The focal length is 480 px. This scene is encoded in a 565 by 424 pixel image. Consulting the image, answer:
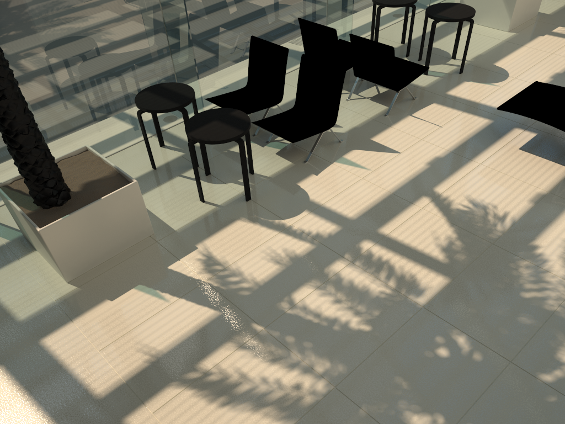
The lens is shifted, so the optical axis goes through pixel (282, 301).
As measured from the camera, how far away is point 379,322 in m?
4.10

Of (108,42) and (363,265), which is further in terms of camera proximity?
(108,42)

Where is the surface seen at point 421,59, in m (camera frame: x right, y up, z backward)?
(2.18, 3.80, -7.54)

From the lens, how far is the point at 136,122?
6.12m

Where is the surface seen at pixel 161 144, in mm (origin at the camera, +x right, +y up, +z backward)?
(-1550, 2013, -6186)

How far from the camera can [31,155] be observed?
13.2 feet

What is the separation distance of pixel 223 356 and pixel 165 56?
412 centimetres

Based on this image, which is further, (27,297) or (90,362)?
(27,297)

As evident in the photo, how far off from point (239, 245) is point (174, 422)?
6.47 feet

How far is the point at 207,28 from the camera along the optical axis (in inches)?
242

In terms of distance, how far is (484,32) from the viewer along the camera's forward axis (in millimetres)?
8161

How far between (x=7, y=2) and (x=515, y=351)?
219 inches

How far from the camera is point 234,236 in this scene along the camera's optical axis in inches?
195

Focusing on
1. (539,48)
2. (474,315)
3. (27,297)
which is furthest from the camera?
(539,48)

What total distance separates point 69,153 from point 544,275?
15.7ft

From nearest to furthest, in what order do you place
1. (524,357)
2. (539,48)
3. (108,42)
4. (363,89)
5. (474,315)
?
(524,357) → (474,315) → (108,42) → (363,89) → (539,48)

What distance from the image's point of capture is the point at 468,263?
14.8 ft

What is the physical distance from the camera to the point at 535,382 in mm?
3638

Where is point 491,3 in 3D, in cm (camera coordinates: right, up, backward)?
(350, 499, -805)

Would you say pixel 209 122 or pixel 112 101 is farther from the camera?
pixel 112 101

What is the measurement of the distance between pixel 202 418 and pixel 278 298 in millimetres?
1300

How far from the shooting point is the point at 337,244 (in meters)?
4.79

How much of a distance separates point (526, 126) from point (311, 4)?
3.58 metres
